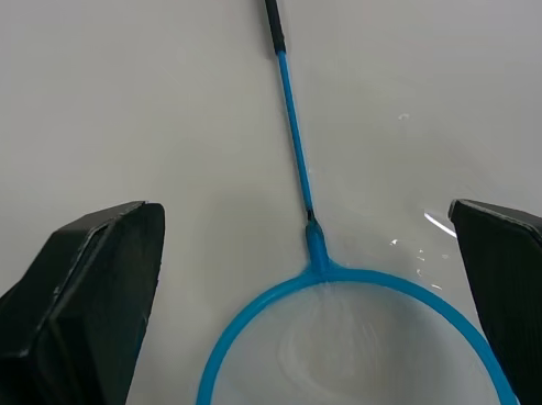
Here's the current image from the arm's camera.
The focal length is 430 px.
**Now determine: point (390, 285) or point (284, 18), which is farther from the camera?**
Point (284, 18).

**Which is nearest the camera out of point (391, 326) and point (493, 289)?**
Point (493, 289).

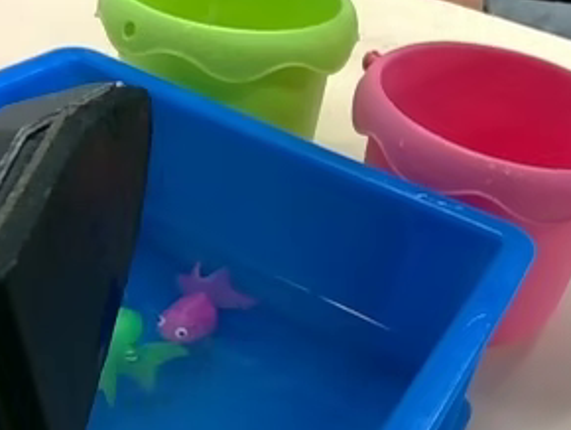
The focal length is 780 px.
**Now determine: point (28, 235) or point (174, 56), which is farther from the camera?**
Point (174, 56).

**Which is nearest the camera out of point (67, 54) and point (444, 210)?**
Point (444, 210).

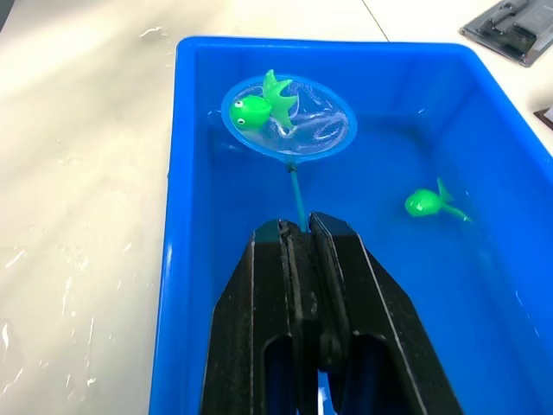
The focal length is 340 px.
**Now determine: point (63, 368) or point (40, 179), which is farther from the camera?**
Point (40, 179).

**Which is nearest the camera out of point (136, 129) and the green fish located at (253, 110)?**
The green fish located at (253, 110).

